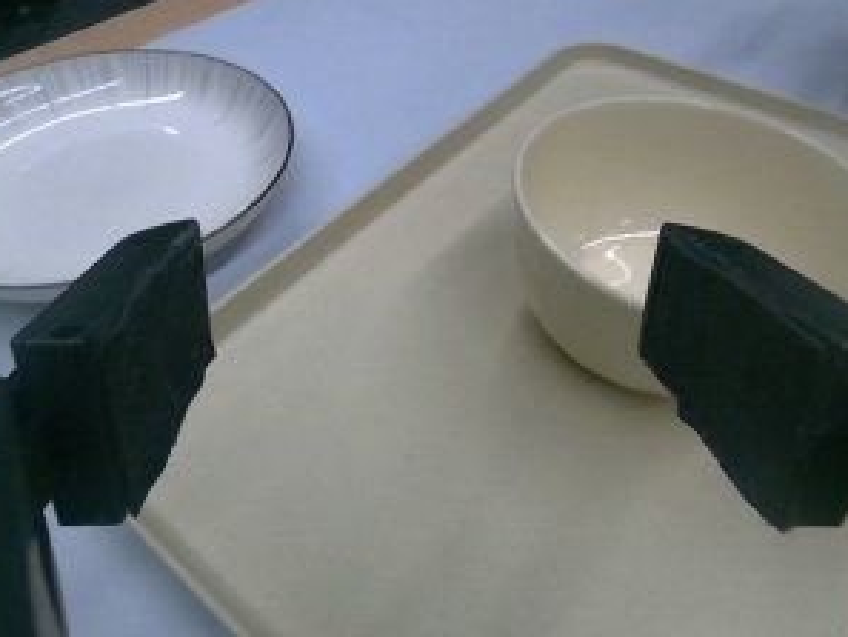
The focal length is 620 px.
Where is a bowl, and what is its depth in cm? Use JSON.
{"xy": [632, 164], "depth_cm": 26.7}
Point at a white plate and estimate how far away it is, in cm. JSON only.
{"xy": [101, 144], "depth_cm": 32.4}
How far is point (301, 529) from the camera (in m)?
0.194
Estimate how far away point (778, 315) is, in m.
0.077
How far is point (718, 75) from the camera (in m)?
0.363
